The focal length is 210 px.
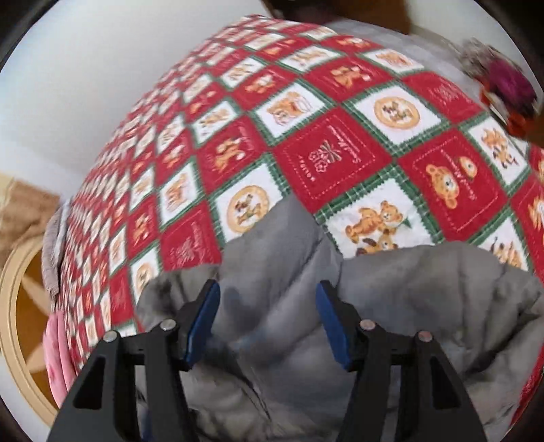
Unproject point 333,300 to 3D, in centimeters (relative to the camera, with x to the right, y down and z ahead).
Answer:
(3.2, 3.2, 9.0)

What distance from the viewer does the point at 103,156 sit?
0.658m

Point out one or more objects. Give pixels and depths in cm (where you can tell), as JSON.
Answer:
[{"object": "round wooden headboard", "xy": [20, 306]}, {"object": "bed", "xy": [333, 160], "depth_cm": 16.9}, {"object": "jacket", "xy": [425, 289], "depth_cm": 8.3}]

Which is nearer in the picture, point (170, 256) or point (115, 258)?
point (170, 256)

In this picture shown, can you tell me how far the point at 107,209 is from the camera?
413mm

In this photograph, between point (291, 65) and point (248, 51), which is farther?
point (248, 51)

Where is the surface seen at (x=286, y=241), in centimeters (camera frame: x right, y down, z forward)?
(1.3, 0.6, 12.5)

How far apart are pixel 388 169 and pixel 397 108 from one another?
7.7 cm

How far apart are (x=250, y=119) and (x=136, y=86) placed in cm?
103.6

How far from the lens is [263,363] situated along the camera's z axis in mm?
124

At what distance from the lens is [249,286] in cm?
12.0

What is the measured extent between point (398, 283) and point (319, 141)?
0.143 meters

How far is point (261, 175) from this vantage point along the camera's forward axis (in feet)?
0.659

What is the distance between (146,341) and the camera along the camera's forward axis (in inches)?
2.42

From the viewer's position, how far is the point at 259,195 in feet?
0.643

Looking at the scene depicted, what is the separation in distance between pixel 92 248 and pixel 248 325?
54.0cm

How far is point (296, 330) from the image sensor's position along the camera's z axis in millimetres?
116
